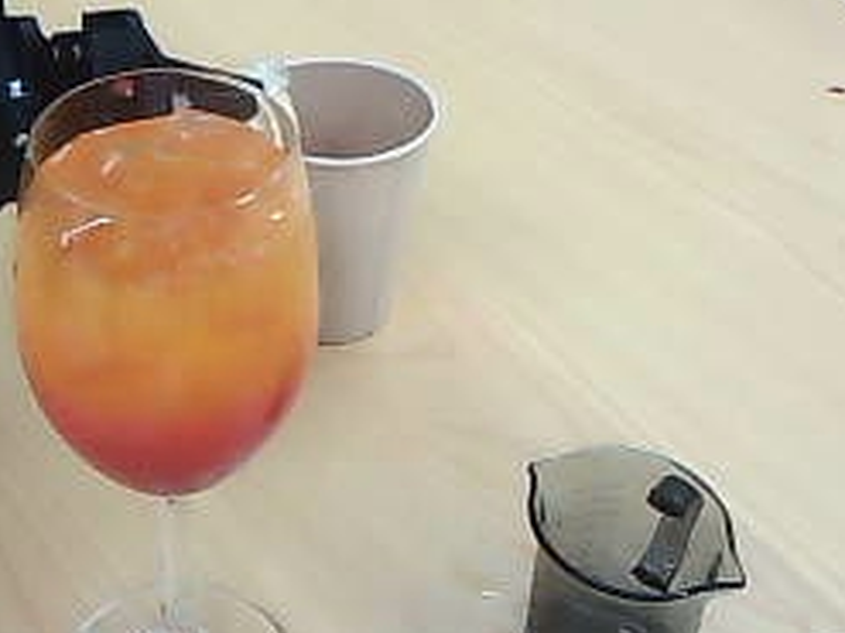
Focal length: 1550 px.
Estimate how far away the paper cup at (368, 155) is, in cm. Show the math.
Real span ~ 9.2 cm
Edges: (352, 59), (392, 292)
Span in pixels = sqrt((392 - 352)**2 + (292 - 59)**2) = 236 px
Depth = focal length * real span / span in pixels = 1550 * 9.2 / 236 = 60.4 cm
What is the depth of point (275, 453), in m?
0.559
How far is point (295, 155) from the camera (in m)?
0.389
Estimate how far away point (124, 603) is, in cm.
49.7
